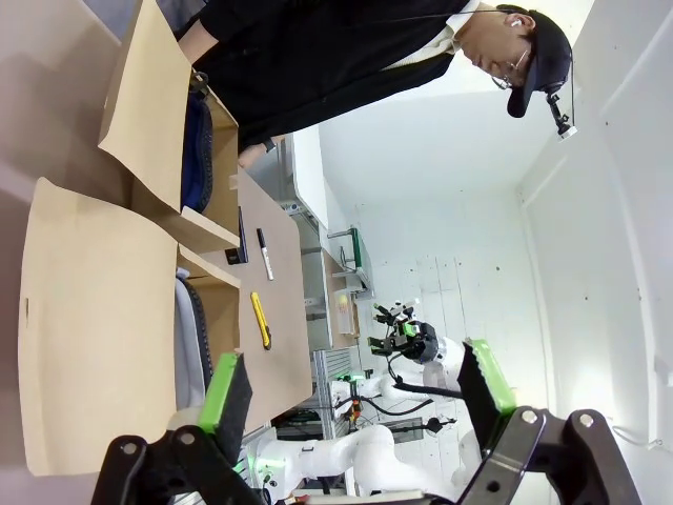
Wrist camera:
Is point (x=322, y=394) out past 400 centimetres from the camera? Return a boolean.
False
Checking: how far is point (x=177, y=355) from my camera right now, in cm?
41.9 centimetres.
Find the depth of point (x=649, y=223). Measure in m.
1.537 metres.
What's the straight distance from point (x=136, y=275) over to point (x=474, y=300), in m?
3.169 metres.
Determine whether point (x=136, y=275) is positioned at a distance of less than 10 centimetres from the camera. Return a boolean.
False
